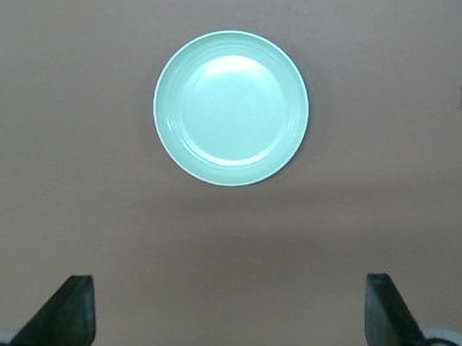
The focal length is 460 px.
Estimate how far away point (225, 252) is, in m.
0.623
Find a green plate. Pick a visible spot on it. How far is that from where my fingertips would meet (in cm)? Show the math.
Where the fingertips would meet: pixel (231, 284), depth ≈ 16.4 cm
Green plate: pixel (231, 104), depth ≈ 60.4 cm
Ahead = object depth - fingertip depth = 60.4 - 16.4 = 44.0 cm
Right of the fingertips ≈ -2.8 cm
Down from the fingertips ≈ -7.0 cm
Total distance = sqrt(ahead^2 + right^2 + down^2) = sqrt(44.0^2 + (-2.8)^2 + (-7.0)^2) = 44.6 cm
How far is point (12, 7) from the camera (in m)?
0.615
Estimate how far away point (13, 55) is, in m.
0.619
